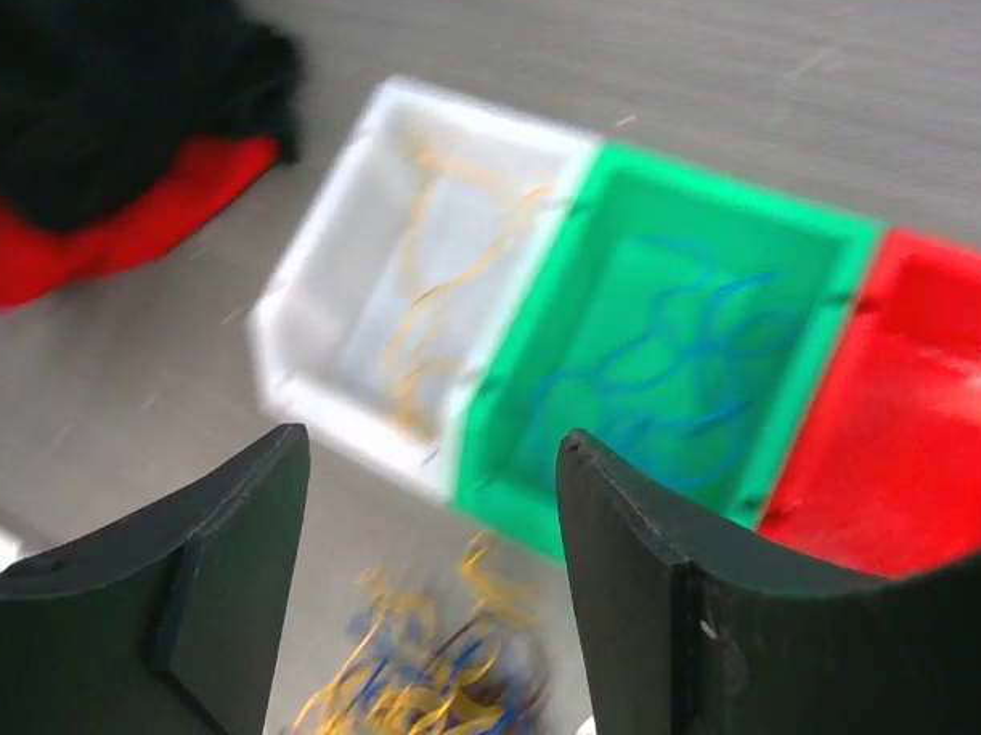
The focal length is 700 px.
Query: how far forward must the claw go to be level with the red bin @ x=962, y=453
[cm] Digits only.
Result: 8.3
Query: How far forward must the end effector still travel before its fingertips draw level with the green bin @ x=668, y=342? [cm] Digits only.
Result: 15.4
Query: Compute the lateral displacement of the red bin @ x=962, y=453 from the center of the fingertips. [cm]
Result: 23.8 right
Query: How far is the white bin @ x=390, y=300 from the end of the gripper fingers? [cm] Digits only.
Result: 26.7
Query: On which side, left or right, of the fingers is the green bin @ x=668, y=342?
Result: right
